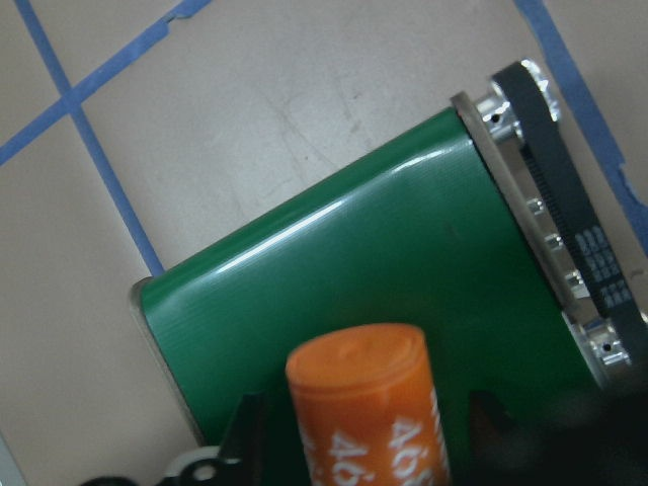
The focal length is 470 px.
nearer item, the point at (529, 58) vs the point at (250, 463)	the point at (250, 463)
lens-to-point at (223, 305) distance	18.8 centimetres
measured distance the point at (250, 463) to the point at (472, 167)	11.3 centimetres
the point at (569, 129) distance to camera	21.1 centimetres
viewer distance to the point at (60, 289)	30.7 centimetres
